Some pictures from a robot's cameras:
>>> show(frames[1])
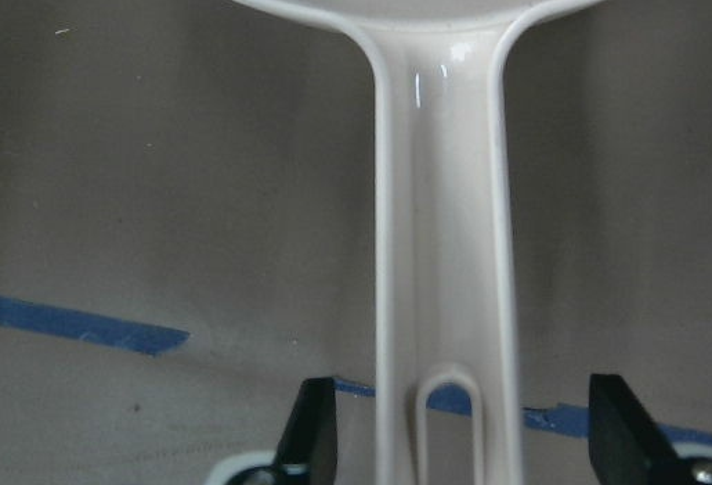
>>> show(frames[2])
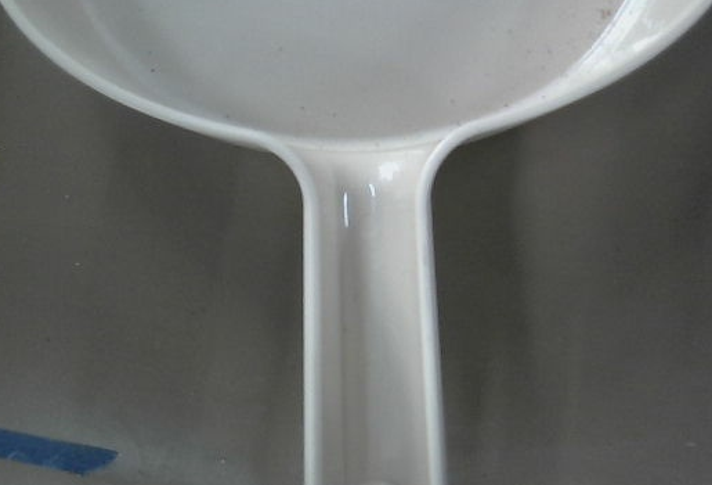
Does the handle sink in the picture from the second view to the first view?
No.
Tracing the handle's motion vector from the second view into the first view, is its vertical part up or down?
Up.
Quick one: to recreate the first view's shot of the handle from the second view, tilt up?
No.
